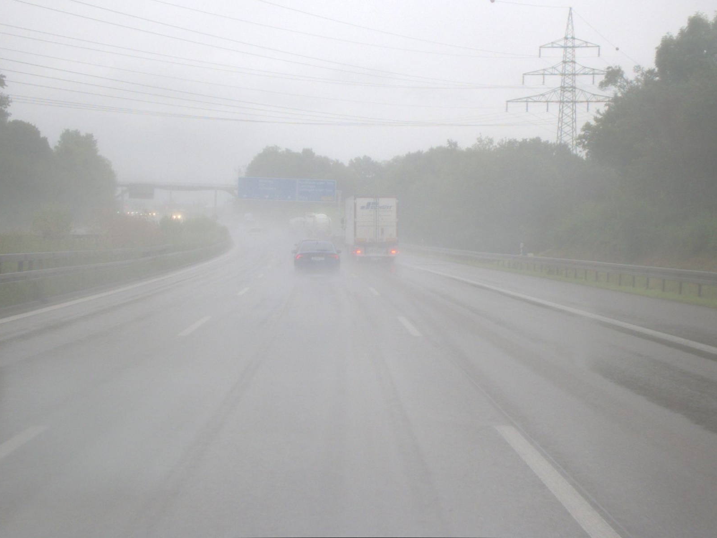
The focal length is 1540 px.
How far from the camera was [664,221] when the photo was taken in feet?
214

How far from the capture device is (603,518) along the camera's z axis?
8474 mm

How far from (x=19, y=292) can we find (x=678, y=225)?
37.7 metres

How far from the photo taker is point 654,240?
214ft

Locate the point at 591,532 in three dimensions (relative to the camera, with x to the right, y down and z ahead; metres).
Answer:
(1.22, 1.37, 8.05)

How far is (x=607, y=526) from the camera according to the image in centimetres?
815

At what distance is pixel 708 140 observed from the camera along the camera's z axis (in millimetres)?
65500

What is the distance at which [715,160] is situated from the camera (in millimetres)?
64665

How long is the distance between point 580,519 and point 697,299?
29.7 metres

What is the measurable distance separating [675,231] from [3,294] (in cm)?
3862

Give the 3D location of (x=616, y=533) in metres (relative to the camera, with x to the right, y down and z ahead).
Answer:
(1.34, 1.36, 7.98)

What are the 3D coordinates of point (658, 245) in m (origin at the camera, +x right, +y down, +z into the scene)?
(12.73, -0.99, 65.31)

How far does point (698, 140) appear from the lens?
65.3m

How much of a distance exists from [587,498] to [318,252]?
4837 centimetres

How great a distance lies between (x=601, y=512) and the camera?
8.68 m

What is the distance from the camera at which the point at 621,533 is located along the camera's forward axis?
792 cm
